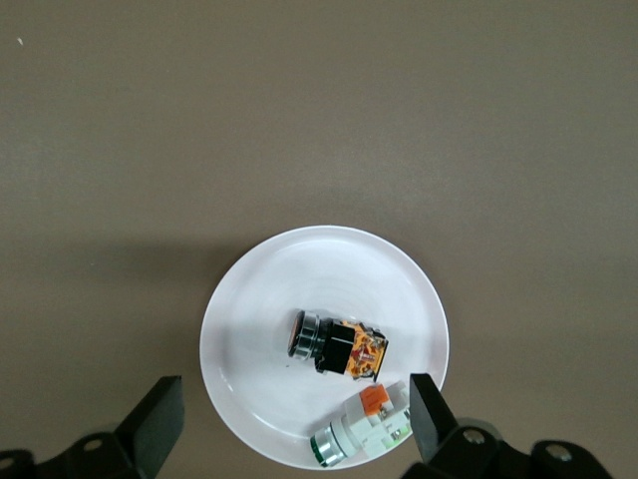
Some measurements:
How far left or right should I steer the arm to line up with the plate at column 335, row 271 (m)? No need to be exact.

Probably 0.02 meters to the right.

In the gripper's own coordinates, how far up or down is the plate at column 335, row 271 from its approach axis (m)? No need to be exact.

Go 0.02 meters up.

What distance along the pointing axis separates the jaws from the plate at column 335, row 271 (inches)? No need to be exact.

I'd say 5 inches.

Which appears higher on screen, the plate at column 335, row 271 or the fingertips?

The plate at column 335, row 271 is higher in the photo.

